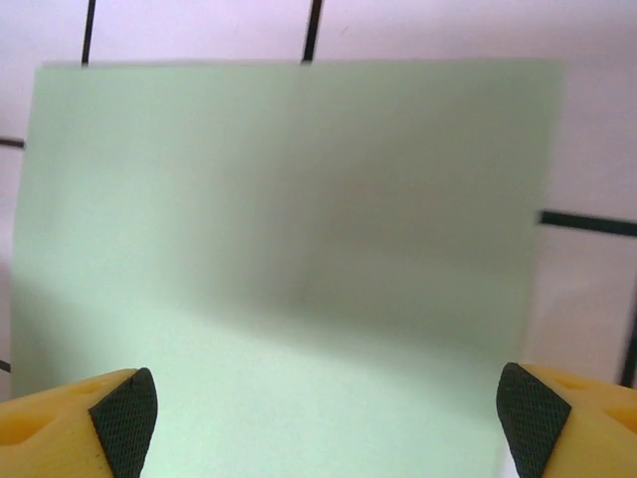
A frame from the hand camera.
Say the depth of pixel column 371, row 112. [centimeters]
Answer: Around 11.7 centimeters.
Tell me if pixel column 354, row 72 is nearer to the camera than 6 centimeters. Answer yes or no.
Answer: No.
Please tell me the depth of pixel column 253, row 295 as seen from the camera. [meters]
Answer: Around 0.132 meters.
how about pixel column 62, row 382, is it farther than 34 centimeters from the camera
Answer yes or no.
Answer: No.
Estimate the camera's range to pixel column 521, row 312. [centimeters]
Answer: Around 10.4 centimeters.
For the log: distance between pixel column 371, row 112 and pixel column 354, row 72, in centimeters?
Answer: Around 1.4 centimeters.
